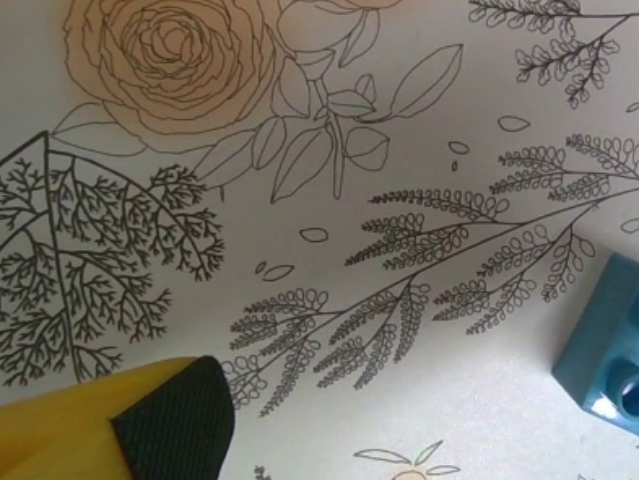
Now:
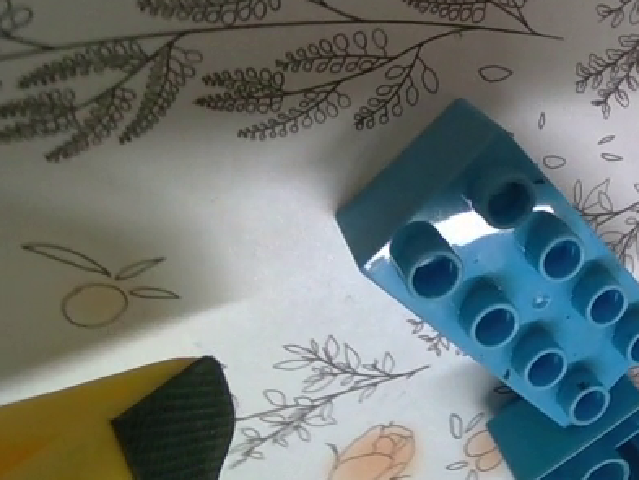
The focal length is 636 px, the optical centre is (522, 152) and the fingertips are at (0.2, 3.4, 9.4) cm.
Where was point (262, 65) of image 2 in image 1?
[469, 279]
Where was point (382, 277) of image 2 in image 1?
[600, 410]
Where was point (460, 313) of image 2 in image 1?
out of view
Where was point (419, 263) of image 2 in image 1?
[623, 391]
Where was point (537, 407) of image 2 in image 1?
out of view
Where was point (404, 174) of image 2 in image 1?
[590, 325]
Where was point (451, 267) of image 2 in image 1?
out of view
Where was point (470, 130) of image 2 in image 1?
[626, 276]
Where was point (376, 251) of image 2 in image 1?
[588, 391]
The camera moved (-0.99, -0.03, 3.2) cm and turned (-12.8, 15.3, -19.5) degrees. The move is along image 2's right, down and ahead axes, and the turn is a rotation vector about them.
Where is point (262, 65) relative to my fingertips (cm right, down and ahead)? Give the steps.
Match in image 1: (469, 279)
Lens distortion: small
Corrected for the turn = (469, 279) rotated by (12.8, -15.3, 19.5) degrees = (277, 85)
Parallax in y = 85 - 65 = 20 px
Pixels from centre = 85 - 152 = -67 px
Depth = (focal length * move down - pixels from centre * move ahead) / parallax = (636 * (-0.03) - (-67) * 3.2) / 20 = (-19.08 - (-214.4)) / 20 = 195.32 / 20 = 9.8 cm
Right of the camera = (x - centre x) * depth / focal length = (262 - 522) * 9.8 / 636 = -4.0 cm
Down from the camera = (y - centre y) * depth / focal length = (65 - 152) * 9.8 / 636 = -1.3 cm
From the fingertips = (right, down, depth) - fingertips = (-4.0, -1.3, 9.8) - (0.2, 3.4, 9.4) = (-4.2, -4.7, 0.4) cm
Between the fingers? no
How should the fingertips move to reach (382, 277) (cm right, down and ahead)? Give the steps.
Match in image 1: (600, 410)
Lens distortion: small, but there's too little parallax to triangulate reliably
Depth by eye ~ 9.9 cm
Right of the camera = (x - centre x) * depth / focal length = (382 - 522) * 9.9 / 636 = -2.2 cm
Down from the camera = (y - centre y) * depth / focal length = (277 - 152) * 9.9 / 636 = 1.9 cm
From the fingertips = (right, down, depth) - fingertips = (-2.2, 1.9, 9.9) - (0.2, 3.4, 9.4) = (-2.4, -1.5, 0.5) cm
Between the fingers? maybe
